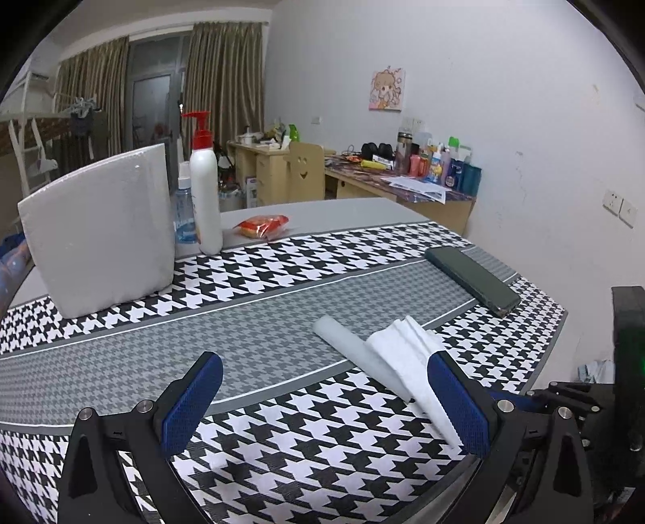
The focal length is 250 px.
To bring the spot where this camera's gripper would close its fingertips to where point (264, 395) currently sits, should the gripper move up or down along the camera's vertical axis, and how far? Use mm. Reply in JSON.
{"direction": "down", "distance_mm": 50}

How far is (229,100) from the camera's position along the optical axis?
2.679 m

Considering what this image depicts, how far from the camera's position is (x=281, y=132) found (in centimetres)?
245.6

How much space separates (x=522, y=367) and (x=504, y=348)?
1.29 inches

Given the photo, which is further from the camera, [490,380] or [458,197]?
[458,197]

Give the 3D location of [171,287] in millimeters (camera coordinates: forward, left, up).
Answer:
(257, 182, -9)

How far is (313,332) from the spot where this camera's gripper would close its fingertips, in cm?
9.7

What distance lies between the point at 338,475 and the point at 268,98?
3.823 meters

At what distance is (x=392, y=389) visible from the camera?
0.176 metres

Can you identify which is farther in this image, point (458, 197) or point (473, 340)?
point (458, 197)

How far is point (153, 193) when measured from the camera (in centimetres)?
19.2

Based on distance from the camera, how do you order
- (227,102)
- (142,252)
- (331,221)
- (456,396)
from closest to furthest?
(456,396) < (142,252) < (331,221) < (227,102)

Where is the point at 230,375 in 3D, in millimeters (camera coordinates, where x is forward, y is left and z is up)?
(177, 74, -75)

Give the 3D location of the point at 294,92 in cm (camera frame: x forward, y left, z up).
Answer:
(212.8, 32.4, 205.3)

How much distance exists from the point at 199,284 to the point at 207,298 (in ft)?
0.094

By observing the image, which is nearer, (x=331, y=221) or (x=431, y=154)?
(x=331, y=221)

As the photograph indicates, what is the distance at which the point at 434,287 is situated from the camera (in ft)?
0.995

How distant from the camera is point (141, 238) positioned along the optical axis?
0.654 ft

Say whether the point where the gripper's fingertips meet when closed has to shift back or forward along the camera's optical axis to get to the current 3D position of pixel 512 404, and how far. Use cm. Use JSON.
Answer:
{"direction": "back", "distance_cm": 6.9}

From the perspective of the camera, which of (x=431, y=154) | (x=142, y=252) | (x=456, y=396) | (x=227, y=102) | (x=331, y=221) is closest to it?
(x=456, y=396)

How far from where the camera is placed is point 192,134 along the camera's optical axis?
2.666 m

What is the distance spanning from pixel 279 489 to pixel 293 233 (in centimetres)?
35.4

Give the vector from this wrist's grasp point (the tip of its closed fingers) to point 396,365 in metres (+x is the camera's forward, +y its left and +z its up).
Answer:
(0.050, -0.057, -0.032)

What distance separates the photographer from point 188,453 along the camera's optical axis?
11.7 cm

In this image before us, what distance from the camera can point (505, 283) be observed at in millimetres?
337

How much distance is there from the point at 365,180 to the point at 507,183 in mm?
665

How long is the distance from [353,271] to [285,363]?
16.3cm
